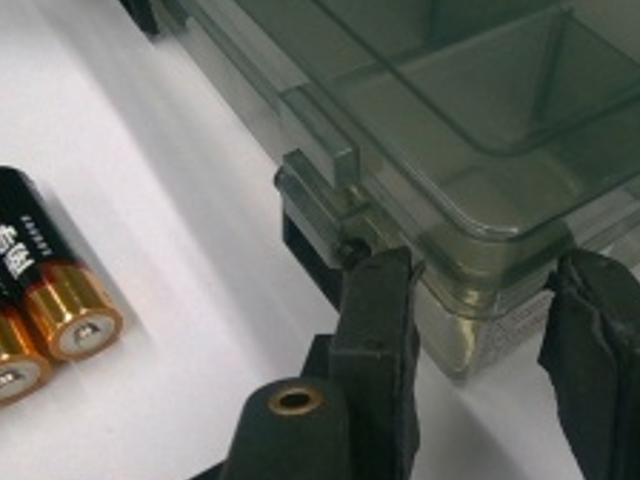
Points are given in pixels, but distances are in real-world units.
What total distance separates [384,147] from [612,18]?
0.233 ft

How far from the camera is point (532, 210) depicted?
0.10 meters

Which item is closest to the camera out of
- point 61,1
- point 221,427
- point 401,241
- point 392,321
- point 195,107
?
point 392,321

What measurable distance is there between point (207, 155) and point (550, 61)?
0.304 ft

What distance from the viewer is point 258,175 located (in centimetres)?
16.9

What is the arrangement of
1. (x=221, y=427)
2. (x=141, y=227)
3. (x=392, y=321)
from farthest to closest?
(x=141, y=227)
(x=221, y=427)
(x=392, y=321)

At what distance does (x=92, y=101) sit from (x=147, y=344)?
0.272ft

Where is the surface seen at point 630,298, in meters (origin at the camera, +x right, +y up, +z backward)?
(0.040, -0.008, -0.075)

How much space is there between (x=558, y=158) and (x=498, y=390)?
52 mm

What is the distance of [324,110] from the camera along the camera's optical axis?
0.333 feet

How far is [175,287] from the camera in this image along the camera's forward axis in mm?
149

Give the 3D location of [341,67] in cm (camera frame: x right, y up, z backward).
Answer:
(0.4, 2.8, -10.2)

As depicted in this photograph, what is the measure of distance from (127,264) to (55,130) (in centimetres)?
5.3

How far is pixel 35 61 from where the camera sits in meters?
0.20

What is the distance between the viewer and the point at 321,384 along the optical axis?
0.232 feet

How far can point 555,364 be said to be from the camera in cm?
8.8

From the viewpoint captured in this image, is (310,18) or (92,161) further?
(92,161)

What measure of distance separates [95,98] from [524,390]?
0.468 feet

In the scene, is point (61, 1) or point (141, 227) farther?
point (61, 1)

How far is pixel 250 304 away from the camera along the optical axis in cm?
14.5

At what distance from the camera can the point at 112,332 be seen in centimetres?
13.8

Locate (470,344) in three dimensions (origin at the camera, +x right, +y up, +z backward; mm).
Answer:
(24, -16, -95)

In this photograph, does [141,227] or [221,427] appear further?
[141,227]
